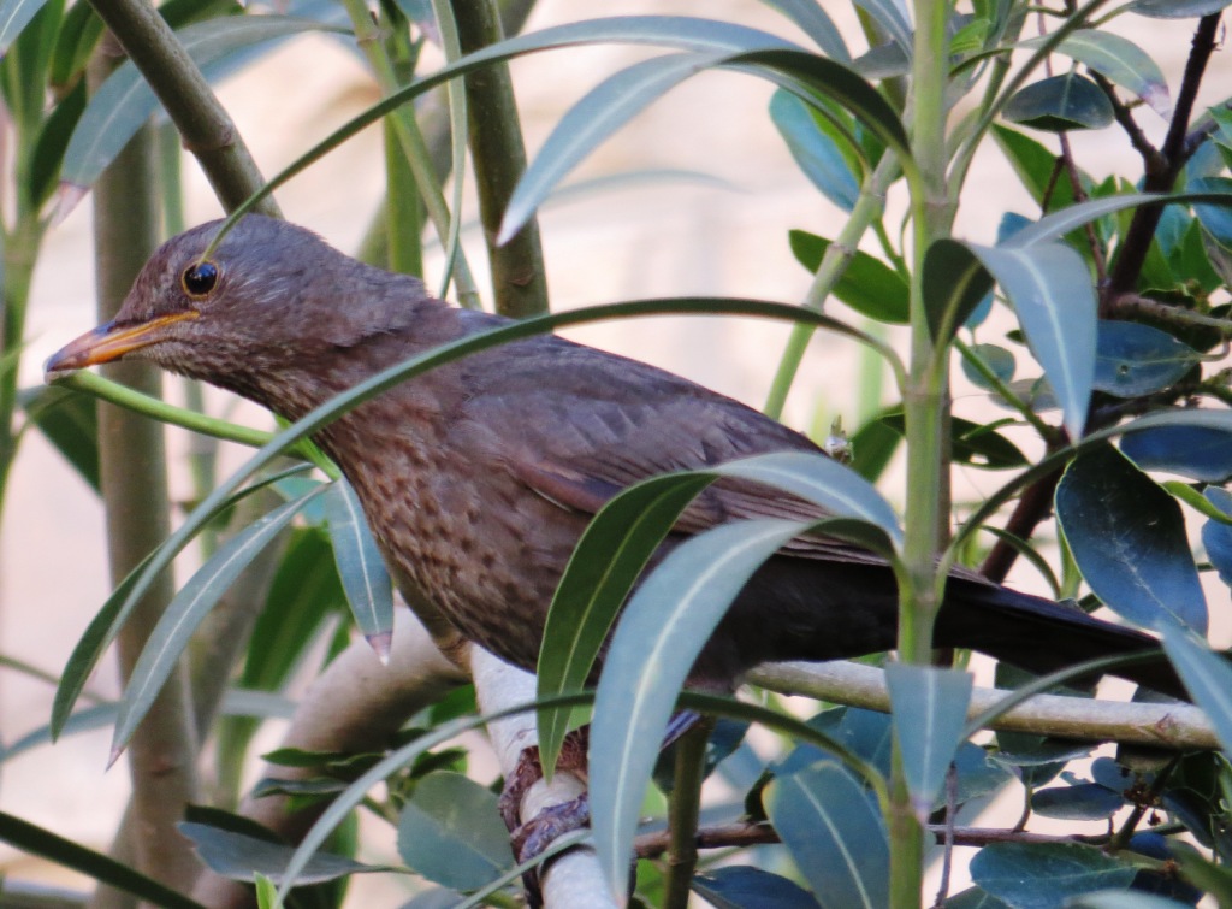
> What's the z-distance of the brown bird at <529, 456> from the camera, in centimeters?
Its depth is about 47.3 cm.
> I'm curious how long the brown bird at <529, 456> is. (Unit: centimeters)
Roughly 24.0 cm at its longest.
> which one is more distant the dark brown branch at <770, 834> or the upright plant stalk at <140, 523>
The upright plant stalk, it's more distant.
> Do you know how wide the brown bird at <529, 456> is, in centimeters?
I'd say 6.6 cm.
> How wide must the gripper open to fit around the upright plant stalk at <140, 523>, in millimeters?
I'd estimate 13 mm.
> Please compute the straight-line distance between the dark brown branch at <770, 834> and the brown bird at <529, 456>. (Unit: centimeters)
I'd say 9.6 cm.
